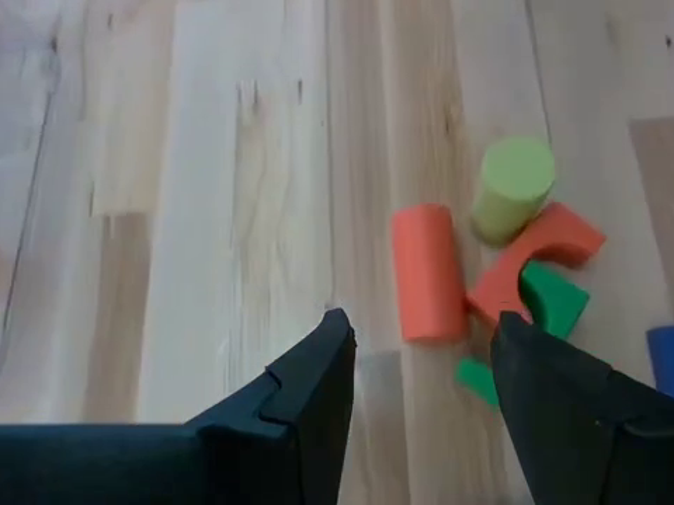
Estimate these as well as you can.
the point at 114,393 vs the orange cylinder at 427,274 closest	orange cylinder at 427,274
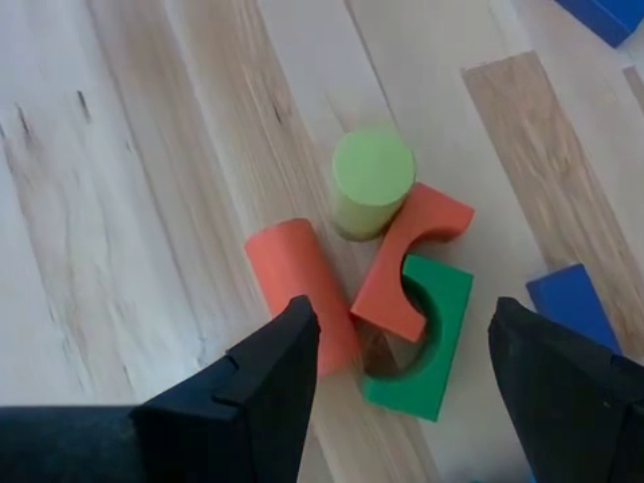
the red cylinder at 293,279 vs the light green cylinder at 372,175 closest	light green cylinder
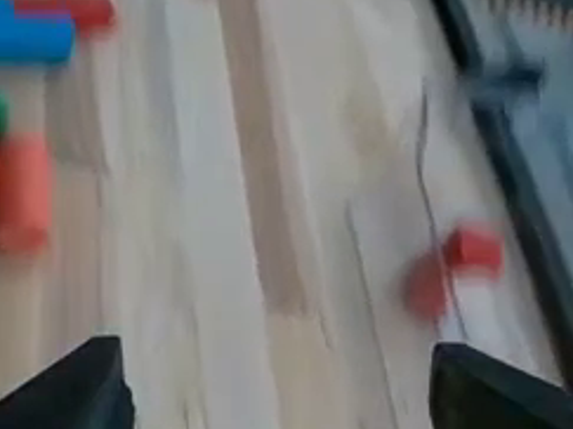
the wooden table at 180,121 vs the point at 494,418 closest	point at 494,418
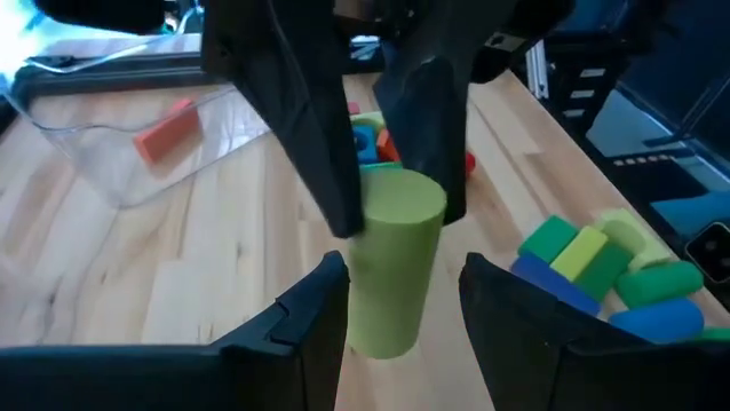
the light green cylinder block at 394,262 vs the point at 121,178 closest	light green cylinder block at 394,262
